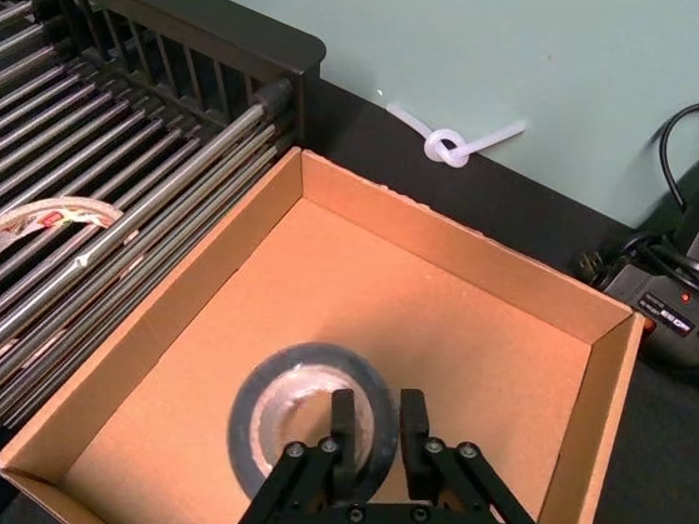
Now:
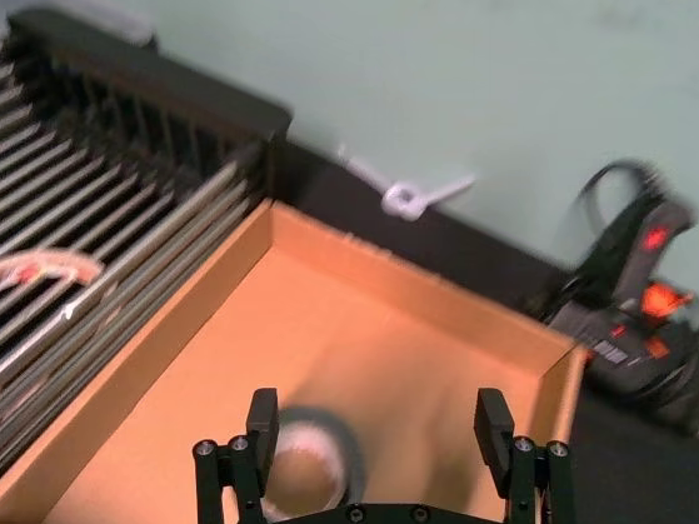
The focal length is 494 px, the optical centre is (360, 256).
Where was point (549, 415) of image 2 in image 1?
[600, 384]
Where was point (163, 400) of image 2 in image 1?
[187, 355]
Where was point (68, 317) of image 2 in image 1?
[84, 264]
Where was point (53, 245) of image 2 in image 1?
[73, 194]
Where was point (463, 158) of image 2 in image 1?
[514, 101]
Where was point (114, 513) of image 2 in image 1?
[138, 467]
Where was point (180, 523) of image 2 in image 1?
[204, 481]
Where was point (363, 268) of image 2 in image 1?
[400, 220]
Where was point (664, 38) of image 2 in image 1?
out of view
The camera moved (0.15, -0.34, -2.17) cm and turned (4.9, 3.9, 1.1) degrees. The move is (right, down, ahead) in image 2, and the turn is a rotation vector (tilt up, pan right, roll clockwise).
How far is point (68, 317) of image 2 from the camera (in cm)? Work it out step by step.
Same point in image 1: (84, 264)
Lens distortion: small
Corrected for the turn = (84, 264) rotated by (-4.9, -3.9, -1.1) degrees = (37, 314)
Disparity in x = 37 - 68 = -31 px
Pixels from centre = 37 - 360 = -323 px
Depth = (focal length × move right - pixels from centre × move ahead) / disparity = (494 × 0.15 - (-323) × (-2.17)) / (-31) = (74.1 - 700.91) / (-31) = -626.81 / (-31) = 20.2 cm
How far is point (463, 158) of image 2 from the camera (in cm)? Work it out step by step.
Same point in image 1: (514, 101)
Lens distortion: small
Corrected for the turn = (514, 101) rotated by (-4.9, -3.9, -1.1) degrees = (472, 146)
Disparity in y = 146 - 158 = -12 px
Pixels from centre = 146 - 256 = -110 px
Depth = (focal length × move down - pixels from centre × move ahead) / disparity = (494 × (-0.34) - (-110) × (-2.17)) / (-12) = (-167.96 - 238.7) / (-12) = -406.66 / (-12) = 33.9 cm
